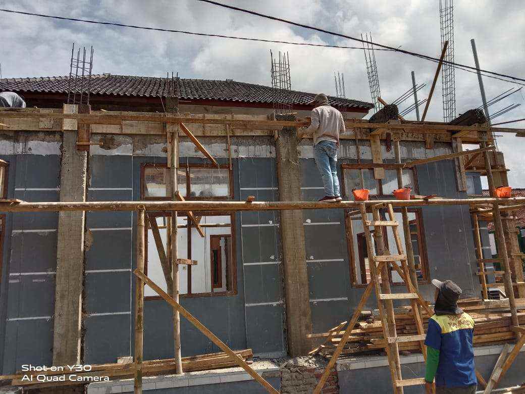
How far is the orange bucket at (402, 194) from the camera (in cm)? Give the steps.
Endpoints: (393, 194), (410, 194)
True span ≈ 32.2 cm
Span in pixels = 410 - 393 = 17 px
Focal length ≈ 360 px
Depth = focal length × true span / span in pixels = 360 × 32.2 / 17 = 681.9 cm
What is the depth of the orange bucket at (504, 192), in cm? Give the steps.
Endpoints: (494, 191), (512, 191)
True span ≈ 34.3 cm
Span in pixels = 512 - 494 = 18 px
Depth = focal length × true span / span in pixels = 360 × 34.3 / 18 = 686.0 cm
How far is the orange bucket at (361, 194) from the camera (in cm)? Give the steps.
Endpoints: (352, 193), (369, 193)
True span ≈ 31.0 cm
Span in pixels = 369 - 352 = 17 px
Depth = focal length × true span / span in pixels = 360 × 31.0 / 17 = 656.5 cm
